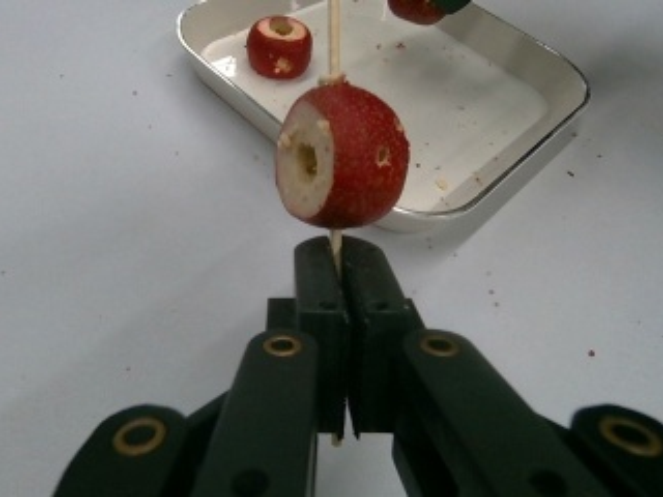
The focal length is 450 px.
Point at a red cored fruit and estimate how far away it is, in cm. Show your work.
Pixel: (340, 148)
Edges: (342, 83), (342, 226)
Span in the image = 226 − 83 = 143 px
Real span ≈ 2.6 cm
Depth = focal length × real span / span in the image = 450 × 2.6 / 143 = 8.2 cm
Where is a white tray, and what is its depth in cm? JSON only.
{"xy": [487, 96], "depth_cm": 21.9}
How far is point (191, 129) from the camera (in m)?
0.182
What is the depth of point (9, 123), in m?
0.172
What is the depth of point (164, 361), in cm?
12.9
